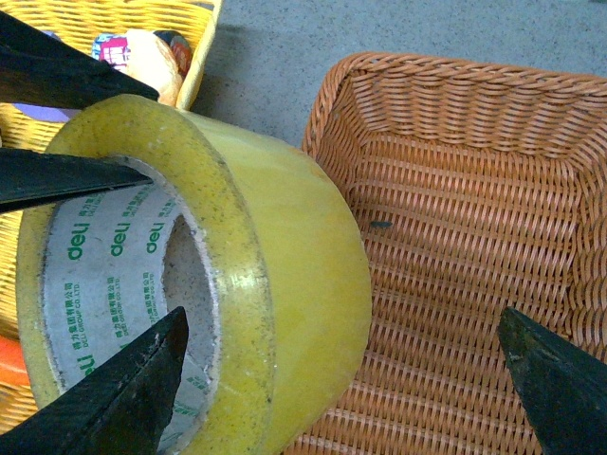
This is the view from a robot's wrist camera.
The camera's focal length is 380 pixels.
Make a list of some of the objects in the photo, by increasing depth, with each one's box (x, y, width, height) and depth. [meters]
1. orange plastic object: [0, 337, 29, 49]; 0.286 m
2. brown wicker basket: [286, 53, 321, 401]; 0.295 m
3. yellow plastic basket: [0, 0, 223, 433]; 0.382 m

